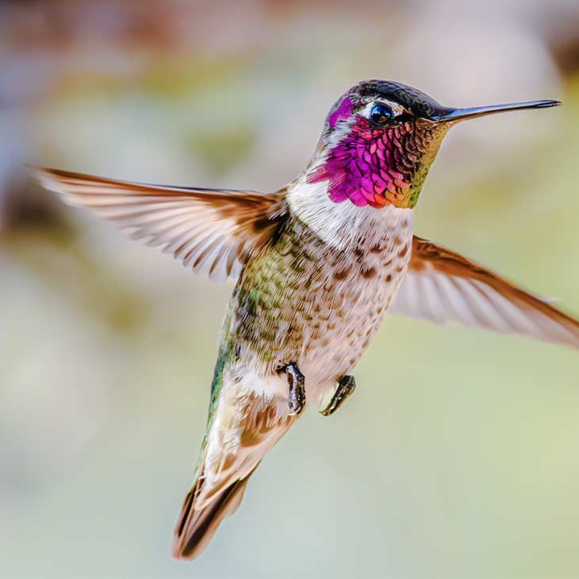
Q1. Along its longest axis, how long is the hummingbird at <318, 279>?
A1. 3.7 inches.

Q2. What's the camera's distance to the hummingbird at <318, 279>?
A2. 7.0 inches.

